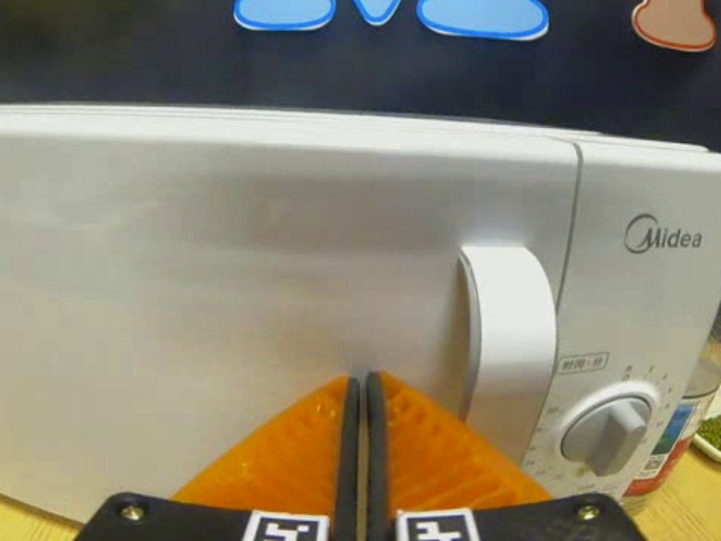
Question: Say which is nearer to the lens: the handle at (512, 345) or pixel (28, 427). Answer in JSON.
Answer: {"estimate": "handle at (512, 345)"}

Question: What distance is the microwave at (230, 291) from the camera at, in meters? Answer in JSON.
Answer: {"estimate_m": 0.132}

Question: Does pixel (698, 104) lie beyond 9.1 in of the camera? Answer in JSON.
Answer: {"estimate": true}

